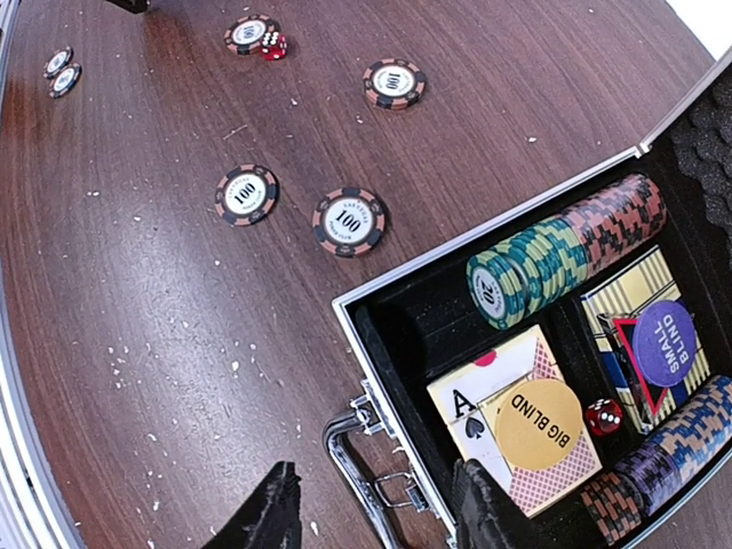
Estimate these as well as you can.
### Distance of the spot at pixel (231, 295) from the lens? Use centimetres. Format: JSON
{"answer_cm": 21}

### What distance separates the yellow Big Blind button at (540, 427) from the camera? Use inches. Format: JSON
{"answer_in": 7}

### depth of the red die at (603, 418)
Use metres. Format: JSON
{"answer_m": 0.17}

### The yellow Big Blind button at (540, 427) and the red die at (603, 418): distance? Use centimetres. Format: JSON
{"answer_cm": 4}

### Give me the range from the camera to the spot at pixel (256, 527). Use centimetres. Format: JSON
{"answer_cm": 6}

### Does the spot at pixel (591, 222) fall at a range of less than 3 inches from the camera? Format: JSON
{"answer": false}

